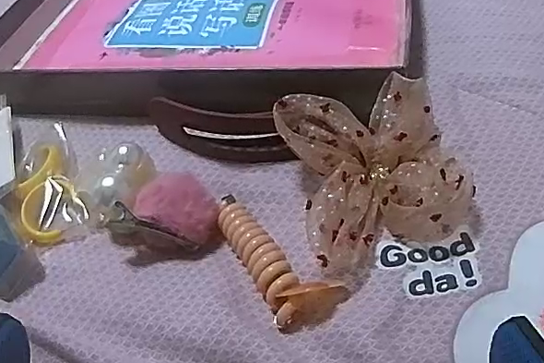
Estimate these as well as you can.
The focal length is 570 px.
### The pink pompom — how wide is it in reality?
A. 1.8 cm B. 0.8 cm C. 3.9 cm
C.

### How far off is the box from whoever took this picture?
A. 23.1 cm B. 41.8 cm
B.

